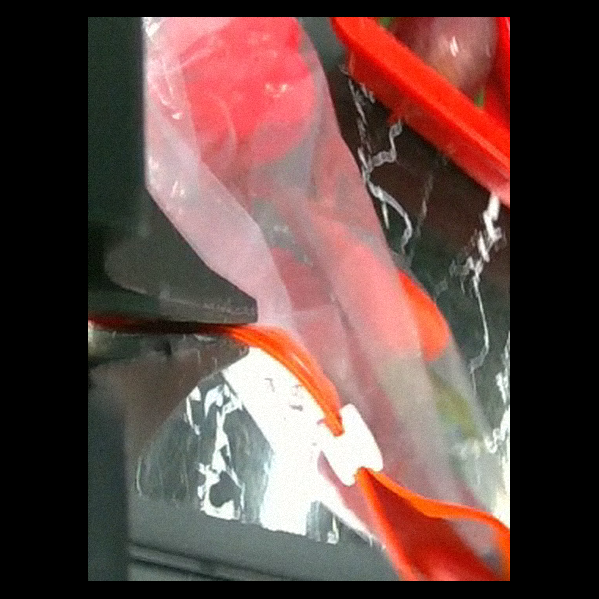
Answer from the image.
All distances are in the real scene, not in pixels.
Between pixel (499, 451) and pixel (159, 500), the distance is 21.1 cm.
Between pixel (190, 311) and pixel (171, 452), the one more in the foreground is pixel (190, 311).
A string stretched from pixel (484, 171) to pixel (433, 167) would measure 3.5 cm.
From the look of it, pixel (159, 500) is 36.0 cm from the camera.
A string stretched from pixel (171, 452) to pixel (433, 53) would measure 26.5 cm.
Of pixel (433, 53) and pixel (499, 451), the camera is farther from pixel (499, 451).
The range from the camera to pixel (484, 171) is 35.6 cm.
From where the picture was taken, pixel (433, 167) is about 38.0 cm away.
